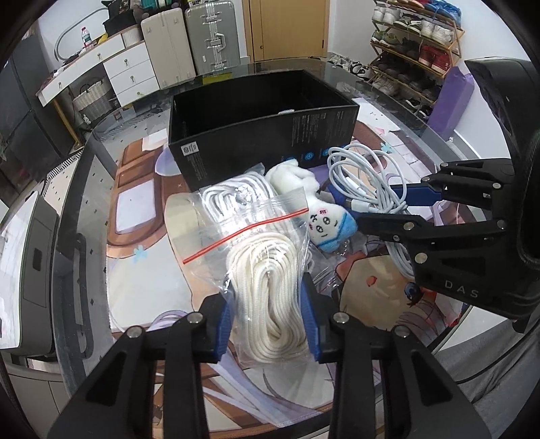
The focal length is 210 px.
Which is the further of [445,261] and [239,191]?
[239,191]

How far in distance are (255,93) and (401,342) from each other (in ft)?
0.920

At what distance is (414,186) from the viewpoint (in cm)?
12.8

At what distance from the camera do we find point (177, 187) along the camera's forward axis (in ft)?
0.694

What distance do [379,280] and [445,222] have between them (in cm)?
12.5

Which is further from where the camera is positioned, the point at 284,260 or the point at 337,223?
the point at 337,223

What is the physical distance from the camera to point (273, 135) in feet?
0.540

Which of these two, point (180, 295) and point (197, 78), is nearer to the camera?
point (180, 295)

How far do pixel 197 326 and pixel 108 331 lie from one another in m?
0.769

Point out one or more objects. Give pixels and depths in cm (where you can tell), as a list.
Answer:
- shoe rack [418, 44]
- grey cabinet [30, 270]
- cable [357, 171]
- plush toy [323, 222]: 15.5 cm

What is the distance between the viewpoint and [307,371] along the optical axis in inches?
4.73

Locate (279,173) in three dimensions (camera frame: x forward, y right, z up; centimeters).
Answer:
(17.1, 0.9, 4.3)

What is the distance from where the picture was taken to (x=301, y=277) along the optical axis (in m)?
0.115

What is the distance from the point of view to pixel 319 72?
0.455 m

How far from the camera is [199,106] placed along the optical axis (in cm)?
21.6

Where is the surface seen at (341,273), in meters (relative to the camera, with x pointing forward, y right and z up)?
(0.158, 0.059, -0.040)

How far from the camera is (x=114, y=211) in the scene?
0.655 feet

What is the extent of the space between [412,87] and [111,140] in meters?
1.615
